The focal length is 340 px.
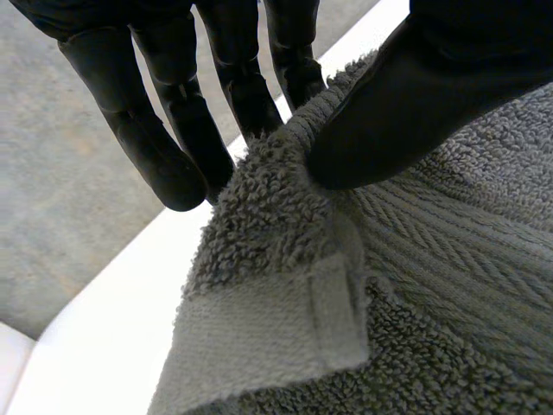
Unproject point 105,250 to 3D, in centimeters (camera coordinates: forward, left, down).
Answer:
(51.7, 26.2, 6.1)

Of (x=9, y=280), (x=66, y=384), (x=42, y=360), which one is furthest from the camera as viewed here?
(x=9, y=280)

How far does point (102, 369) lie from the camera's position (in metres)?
0.293

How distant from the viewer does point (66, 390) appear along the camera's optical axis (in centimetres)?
31.0

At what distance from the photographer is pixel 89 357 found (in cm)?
32.9

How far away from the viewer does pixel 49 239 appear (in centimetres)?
48.3

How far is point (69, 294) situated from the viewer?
1.667ft

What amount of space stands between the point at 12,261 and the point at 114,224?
0.461 feet

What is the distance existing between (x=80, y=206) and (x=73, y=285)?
123 millimetres

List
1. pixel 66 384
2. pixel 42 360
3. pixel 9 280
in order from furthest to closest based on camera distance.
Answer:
pixel 9 280, pixel 42 360, pixel 66 384

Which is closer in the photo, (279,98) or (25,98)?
(25,98)

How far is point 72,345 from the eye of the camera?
0.381m

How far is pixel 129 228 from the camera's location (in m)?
0.523

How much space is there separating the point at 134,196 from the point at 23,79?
201mm

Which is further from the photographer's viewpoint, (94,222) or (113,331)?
(94,222)

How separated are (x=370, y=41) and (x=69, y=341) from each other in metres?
0.534

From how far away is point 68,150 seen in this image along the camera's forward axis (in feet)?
1.538

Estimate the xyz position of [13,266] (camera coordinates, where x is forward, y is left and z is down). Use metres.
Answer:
(0.474, 0.372, 0.079)

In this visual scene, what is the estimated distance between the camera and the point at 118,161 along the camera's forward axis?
49.7 cm

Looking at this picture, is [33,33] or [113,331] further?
[33,33]

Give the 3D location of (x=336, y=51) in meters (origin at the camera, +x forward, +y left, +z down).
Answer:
(0.540, -0.095, -0.254)

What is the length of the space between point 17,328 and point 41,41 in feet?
1.309

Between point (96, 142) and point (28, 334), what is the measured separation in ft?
0.975
